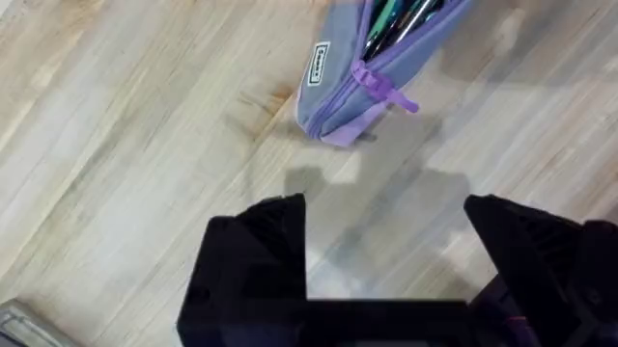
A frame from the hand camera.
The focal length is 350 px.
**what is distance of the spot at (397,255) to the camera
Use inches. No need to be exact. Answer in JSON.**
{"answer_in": 15}

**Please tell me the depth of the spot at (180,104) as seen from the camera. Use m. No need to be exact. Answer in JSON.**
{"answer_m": 0.39}

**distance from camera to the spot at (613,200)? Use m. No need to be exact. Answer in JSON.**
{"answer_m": 0.35}

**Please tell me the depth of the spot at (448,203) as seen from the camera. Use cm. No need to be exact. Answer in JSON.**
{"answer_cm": 37}

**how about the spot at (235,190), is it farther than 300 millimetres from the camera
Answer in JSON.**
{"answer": true}

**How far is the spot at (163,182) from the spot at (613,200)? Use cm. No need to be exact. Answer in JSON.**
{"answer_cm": 47}

